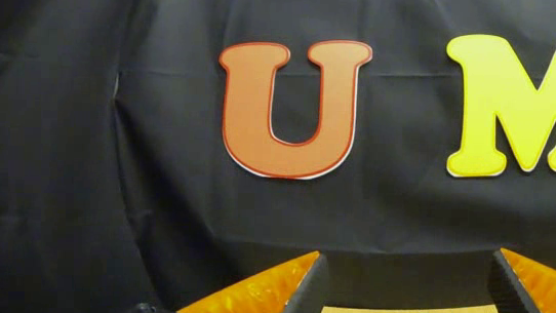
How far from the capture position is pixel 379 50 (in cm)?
56.5

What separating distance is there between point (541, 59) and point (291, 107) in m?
0.50

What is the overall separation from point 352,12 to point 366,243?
510mm

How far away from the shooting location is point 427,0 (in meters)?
0.52

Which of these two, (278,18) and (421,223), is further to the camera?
(278,18)

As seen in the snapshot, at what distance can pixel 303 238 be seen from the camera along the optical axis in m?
0.62

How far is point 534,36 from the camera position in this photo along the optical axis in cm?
43.7

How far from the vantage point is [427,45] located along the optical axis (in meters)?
0.53

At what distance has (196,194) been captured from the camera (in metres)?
0.70

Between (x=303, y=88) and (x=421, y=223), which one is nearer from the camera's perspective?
(x=421, y=223)

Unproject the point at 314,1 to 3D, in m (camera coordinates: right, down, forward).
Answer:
(0.051, -0.357, 0.610)

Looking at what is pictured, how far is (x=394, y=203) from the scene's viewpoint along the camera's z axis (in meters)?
0.56

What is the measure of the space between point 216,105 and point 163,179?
8.61 inches

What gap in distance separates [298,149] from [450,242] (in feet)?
1.14

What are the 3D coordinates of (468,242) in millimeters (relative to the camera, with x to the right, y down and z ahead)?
(331, 192, 510)

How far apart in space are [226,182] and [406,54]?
45.7 cm

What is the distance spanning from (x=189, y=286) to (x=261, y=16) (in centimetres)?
73.7

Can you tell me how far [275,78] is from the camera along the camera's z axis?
0.63 meters

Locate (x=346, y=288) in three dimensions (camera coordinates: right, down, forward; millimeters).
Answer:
(115, 309, 620)

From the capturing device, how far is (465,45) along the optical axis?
0.50 m

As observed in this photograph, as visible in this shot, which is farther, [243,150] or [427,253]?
[243,150]
